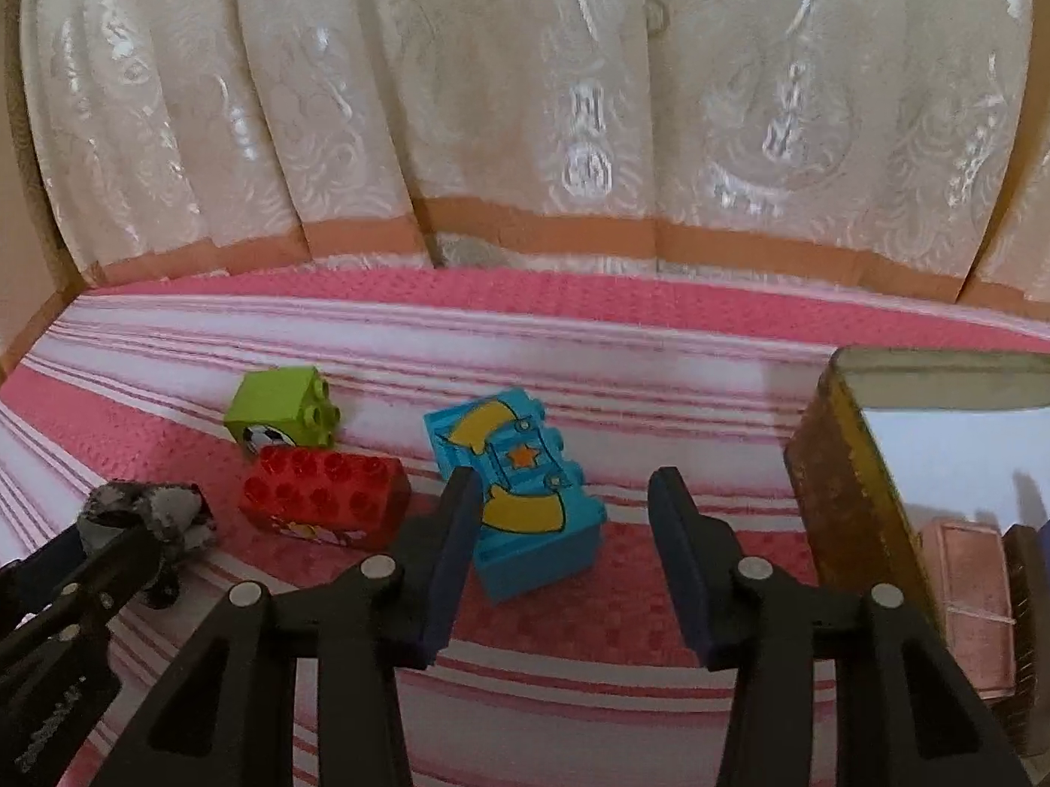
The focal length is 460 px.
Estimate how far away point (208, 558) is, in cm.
13.4
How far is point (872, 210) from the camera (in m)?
0.249
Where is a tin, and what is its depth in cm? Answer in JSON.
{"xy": [844, 481], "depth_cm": 13.0}
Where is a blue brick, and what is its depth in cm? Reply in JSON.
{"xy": [517, 492], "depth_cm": 13.0}
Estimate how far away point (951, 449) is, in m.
0.165
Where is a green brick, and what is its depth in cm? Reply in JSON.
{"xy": [283, 417], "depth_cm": 15.5}
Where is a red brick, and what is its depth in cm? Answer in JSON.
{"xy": [325, 500], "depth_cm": 14.3}
